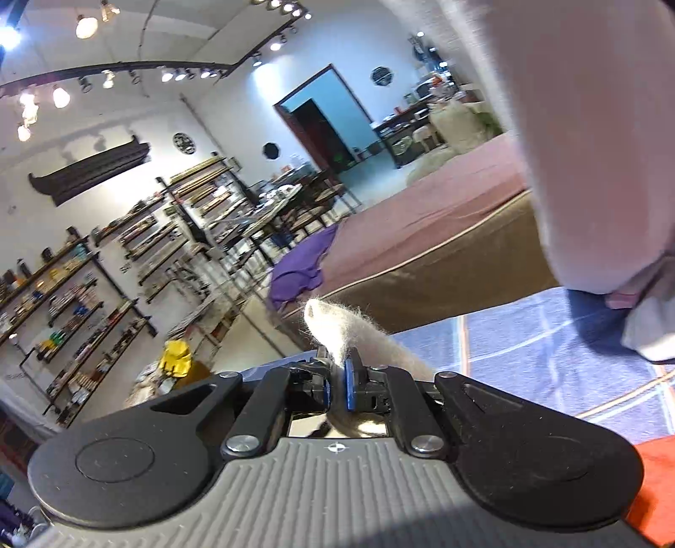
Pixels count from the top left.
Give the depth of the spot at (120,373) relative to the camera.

2555mm

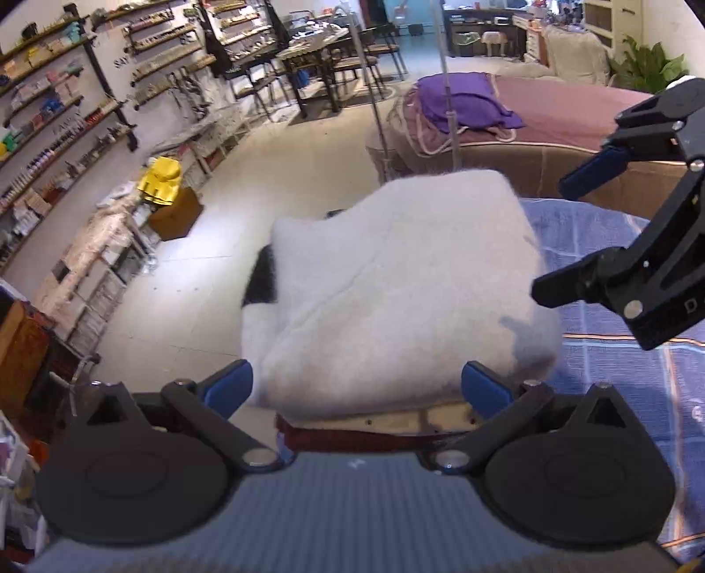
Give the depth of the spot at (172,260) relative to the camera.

2175mm

